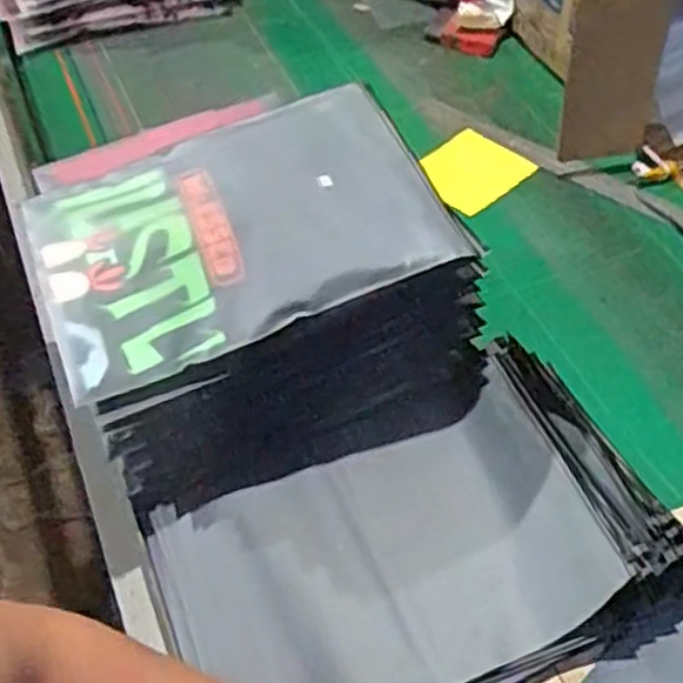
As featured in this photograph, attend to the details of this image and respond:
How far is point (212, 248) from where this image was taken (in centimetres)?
70.9

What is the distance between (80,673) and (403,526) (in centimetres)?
32.6

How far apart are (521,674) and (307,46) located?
38.31 inches

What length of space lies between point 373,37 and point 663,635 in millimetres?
988

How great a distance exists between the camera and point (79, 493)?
5.829ft

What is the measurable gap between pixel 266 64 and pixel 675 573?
3.208ft

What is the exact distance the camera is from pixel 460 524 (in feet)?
2.275

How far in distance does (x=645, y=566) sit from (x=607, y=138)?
0.632 metres

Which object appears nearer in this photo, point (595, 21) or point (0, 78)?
point (595, 21)

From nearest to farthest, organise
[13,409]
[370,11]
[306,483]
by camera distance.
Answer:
1. [306,483]
2. [370,11]
3. [13,409]

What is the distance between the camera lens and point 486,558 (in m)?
0.670

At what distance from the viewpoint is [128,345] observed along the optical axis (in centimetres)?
67.6

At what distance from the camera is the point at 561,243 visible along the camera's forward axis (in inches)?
37.21

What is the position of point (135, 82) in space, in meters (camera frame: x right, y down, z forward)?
(-0.313, -0.394, 1.331)

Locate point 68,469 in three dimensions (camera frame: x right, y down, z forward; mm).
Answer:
(-592, 280, 1842)

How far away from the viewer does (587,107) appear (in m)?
1.040

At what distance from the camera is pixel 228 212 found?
0.738 m

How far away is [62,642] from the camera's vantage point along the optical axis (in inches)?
17.25

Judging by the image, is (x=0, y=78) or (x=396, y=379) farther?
(x=0, y=78)

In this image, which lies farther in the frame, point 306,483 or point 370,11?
point 370,11

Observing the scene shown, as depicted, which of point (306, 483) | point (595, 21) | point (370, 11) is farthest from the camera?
point (370, 11)

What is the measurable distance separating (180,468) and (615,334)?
447mm

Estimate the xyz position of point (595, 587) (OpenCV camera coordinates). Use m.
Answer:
(0.192, 0.185, 0.615)
